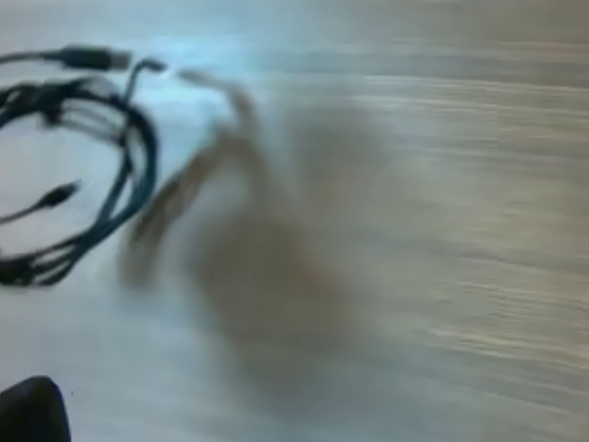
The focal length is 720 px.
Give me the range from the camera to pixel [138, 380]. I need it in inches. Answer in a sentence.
The depth of pixel [138, 380] is 19.9 in.
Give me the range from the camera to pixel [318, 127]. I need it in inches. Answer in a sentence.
The depth of pixel [318, 127] is 17.5 in.
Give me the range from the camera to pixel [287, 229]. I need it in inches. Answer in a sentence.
The depth of pixel [287, 229] is 17.9 in.
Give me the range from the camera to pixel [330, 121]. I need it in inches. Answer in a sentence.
The depth of pixel [330, 121] is 17.4 in.
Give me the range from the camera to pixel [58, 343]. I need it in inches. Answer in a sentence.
The depth of pixel [58, 343] is 21.3 in.
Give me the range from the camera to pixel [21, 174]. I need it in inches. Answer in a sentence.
The depth of pixel [21, 174] is 22.2 in.
